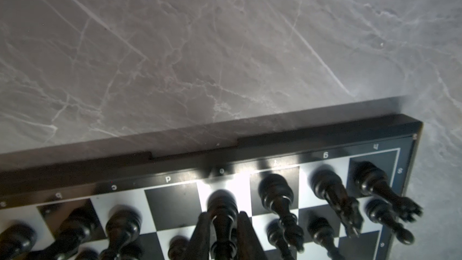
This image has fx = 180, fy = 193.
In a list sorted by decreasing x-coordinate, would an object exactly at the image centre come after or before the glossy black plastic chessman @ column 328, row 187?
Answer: After
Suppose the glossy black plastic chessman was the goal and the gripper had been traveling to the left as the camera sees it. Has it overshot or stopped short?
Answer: Overshot
